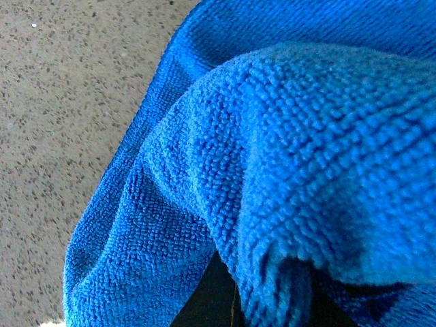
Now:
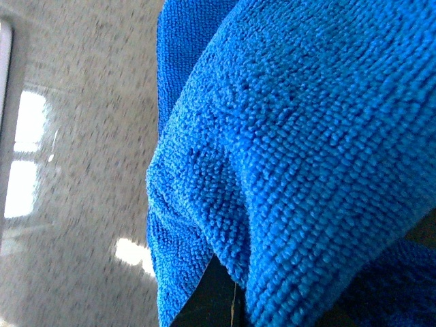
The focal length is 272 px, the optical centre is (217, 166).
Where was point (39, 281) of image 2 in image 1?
out of view
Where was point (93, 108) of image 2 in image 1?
out of view
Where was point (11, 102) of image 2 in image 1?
out of view
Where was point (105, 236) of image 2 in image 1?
out of view
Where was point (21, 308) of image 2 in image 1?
out of view
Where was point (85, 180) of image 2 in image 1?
out of view
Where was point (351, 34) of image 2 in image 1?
out of view
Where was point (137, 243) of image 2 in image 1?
out of view
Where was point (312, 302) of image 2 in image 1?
on the gripper
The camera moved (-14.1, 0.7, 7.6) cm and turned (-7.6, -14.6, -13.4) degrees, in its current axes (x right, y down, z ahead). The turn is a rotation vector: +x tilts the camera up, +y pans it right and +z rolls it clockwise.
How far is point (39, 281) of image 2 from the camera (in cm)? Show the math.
Match in image 1: out of view, so can't triangulate
Estimated depth ≈ 23.2 cm
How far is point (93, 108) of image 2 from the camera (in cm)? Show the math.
Match in image 1: out of view, so can't triangulate
Estimated depth ≈ 19.8 cm
